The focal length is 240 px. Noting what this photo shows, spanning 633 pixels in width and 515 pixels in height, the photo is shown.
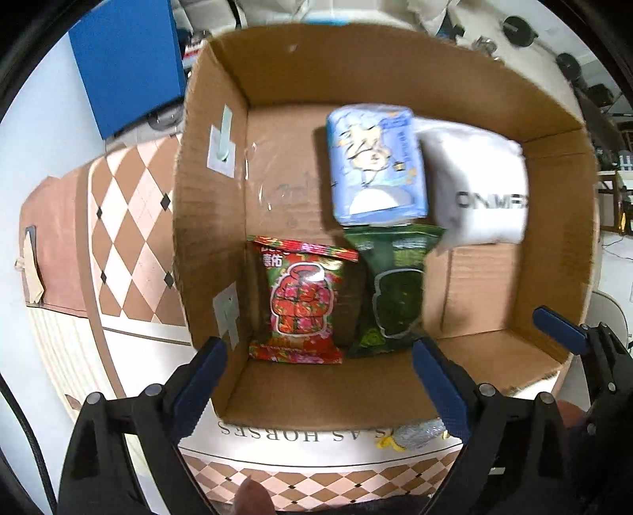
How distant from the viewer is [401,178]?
165mm

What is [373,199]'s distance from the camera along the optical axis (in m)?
0.17

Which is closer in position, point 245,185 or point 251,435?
point 245,185

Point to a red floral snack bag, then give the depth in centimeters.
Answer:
(302, 305), 19.8 centimeters

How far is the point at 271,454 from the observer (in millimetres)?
254

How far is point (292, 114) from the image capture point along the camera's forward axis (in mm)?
182

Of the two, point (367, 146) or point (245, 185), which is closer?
point (367, 146)

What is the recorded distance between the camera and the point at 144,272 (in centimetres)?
20.8

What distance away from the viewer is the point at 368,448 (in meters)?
0.26

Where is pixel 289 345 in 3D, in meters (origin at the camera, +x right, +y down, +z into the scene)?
(-0.026, 0.068, 0.206)

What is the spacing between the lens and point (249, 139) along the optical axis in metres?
0.19

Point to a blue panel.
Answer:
[126, 59]

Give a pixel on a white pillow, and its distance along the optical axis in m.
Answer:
[478, 186], 0.153 m

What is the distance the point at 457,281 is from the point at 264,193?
201mm

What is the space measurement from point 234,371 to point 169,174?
0.19 m

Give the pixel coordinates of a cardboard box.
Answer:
(554, 245)

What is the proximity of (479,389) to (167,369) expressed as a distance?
29.7cm

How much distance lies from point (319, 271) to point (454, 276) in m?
0.14

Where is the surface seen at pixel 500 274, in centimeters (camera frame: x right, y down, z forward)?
(20.0, 0.7, 21.4)

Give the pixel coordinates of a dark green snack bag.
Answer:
[391, 289]

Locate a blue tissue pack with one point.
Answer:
(376, 166)

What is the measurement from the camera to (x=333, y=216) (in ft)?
0.65
